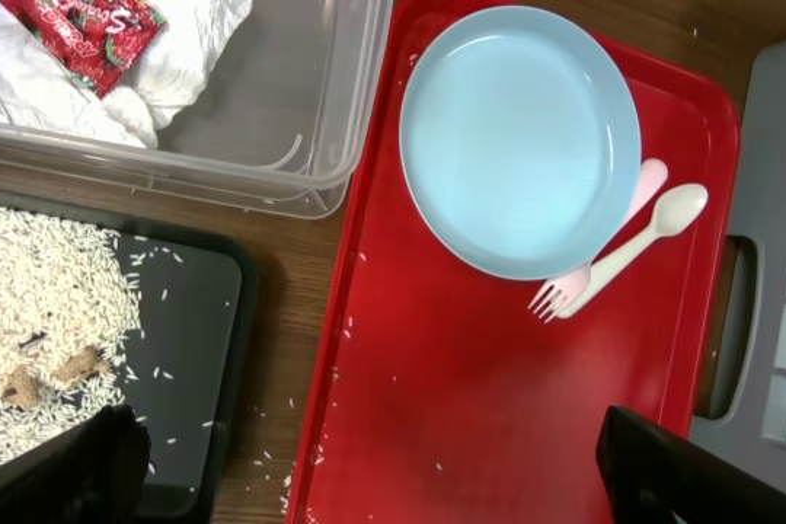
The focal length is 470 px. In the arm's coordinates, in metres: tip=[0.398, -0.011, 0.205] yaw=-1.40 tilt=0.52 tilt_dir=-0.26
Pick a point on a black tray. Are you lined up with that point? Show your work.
Black tray: pixel (205, 335)
Where the gripper would land: (295, 317)
Error right in the picture ≈ -0.054 m
Error up in the picture ≈ -0.010 m
Picture right, in the arm's axes = (cos(yaw), sin(yaw)) = (cos(-1.40), sin(-1.40)) = (0.170, -0.985)
Picture up, in the arm's axes = (-sin(yaw), cos(yaw)) = (0.985, 0.170)
Move = error right · picture right + error up · picture up = -0.054 · (0.170, -0.985) + (-0.010) · (0.985, 0.170) = (-0.019, 0.051) m
Goal = tip + move = (0.398, -0.011) + (-0.019, 0.051) = (0.379, 0.040) m
Length of the move = √((-0.019)² + 0.051²) = 0.054 m
Lined up (within 0.02 m)? 0.054 ≥ 0.02, so no
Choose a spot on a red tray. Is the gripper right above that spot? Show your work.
Red tray: pixel (387, 363)
Where the gripper would land: (295, 317)
Error right in the picture ≈ 0.061 m
Error up in the picture ≈ -0.032 m
Picture right, in the arm's axes = (cos(yaw), sin(yaw)) = (cos(-1.40), sin(-1.40)) = (0.170, -0.985)
Picture up, in the arm's axes = (-sin(yaw), cos(yaw)) = (0.985, 0.170)
Move = error right · picture right + error up · picture up = 0.061 · (0.170, -0.985) + (-0.032) · (0.985, 0.170) = (-0.021, -0.066) m
Goal = tip + move = (0.398, -0.011) + (-0.021, -0.066) = (0.377, -0.077) m
Length of the move = √((-0.021)² + (-0.066)²) = 0.069 m
Lined up (within 0.02 m)? 0.069 ≥ 0.02, so no
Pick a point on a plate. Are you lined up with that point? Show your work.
Plate: pixel (518, 139)
Where the gripper would land: (295, 317)
Error right in the picture ≈ 0.157 m
Error up in the picture ≈ 0.125 m
Picture right, in the arm's axes = (cos(yaw), sin(yaw)) = (cos(-1.40), sin(-1.40)) = (0.170, -0.985)
Picture up, in the arm's axes = (-sin(yaw), cos(yaw)) = (0.985, 0.170)
Move = error right · picture right + error up · picture up = 0.157 · (0.170, -0.985) + 0.125 · (0.985, 0.170) = (0.150, -0.133) m
Goal = tip + move = (0.398, -0.011) + (0.150, -0.133) = (0.548, -0.144) m
Length of the move = √(0.150² + (-0.133)²) = 0.200 m
Lined up (within 0.02 m)? 0.200 ≥ 0.02, so no
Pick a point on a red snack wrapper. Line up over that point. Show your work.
Red snack wrapper: pixel (90, 26)
Where the gripper would land: (295, 317)
Error right in the picture ≈ -0.113 m
Error up in the picture ≈ 0.162 m
Picture right, in the arm's axes = (cos(yaw), sin(yaw)) = (cos(-1.40), sin(-1.40)) = (0.170, -0.985)
Picture up, in the arm's axes = (-sin(yaw), cos(yaw)) = (0.985, 0.170)
Move = error right · picture right + error up · picture up = -0.113 · (0.170, -0.985) + 0.162 · (0.985, 0.170) = (0.140, 0.139) m
Goal = tip + move = (0.398, -0.011) + (0.140, 0.139) = (0.538, 0.128) m
Length of the move = √(0.140² + 0.139²) = 0.197 m
Lined up before moving (within 0.02 m)? 0.197 ≥ 0.02, so no
